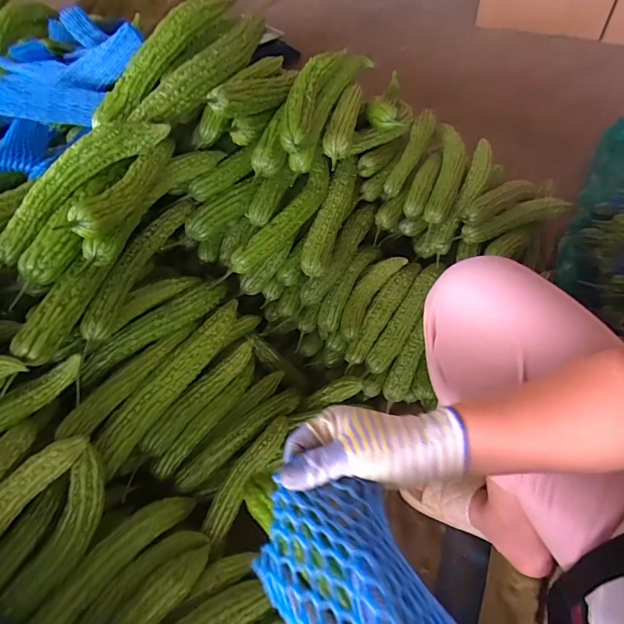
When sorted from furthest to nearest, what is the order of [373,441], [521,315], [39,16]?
[39,16], [521,315], [373,441]

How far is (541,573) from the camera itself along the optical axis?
0.542 meters

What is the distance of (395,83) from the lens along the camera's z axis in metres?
0.810

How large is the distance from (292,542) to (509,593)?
50.0cm

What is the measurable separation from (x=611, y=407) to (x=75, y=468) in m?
0.564

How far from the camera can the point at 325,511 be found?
295mm

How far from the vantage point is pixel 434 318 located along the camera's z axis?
472 mm

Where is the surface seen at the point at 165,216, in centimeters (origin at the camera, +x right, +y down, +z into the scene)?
(-23.7, -15.5, 67.7)

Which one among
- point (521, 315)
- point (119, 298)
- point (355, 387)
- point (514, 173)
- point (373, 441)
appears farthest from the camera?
point (514, 173)

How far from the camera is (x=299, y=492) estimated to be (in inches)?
12.08

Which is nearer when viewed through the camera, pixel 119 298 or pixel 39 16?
pixel 119 298

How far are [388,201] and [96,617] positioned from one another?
0.776 metres

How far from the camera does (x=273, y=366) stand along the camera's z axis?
2.534ft

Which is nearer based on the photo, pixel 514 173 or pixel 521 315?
pixel 521 315

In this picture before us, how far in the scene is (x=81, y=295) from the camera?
1.825 feet

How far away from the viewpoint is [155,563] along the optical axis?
540 millimetres

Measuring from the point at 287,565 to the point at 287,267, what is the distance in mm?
515

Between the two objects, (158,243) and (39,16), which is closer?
(158,243)

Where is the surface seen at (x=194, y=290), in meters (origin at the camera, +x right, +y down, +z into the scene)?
(-0.189, -0.035, 0.673)

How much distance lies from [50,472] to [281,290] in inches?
16.80

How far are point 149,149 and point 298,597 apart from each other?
0.571m

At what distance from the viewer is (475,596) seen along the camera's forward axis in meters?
0.584

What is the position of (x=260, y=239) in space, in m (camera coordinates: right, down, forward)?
(-0.083, -0.116, 0.669)
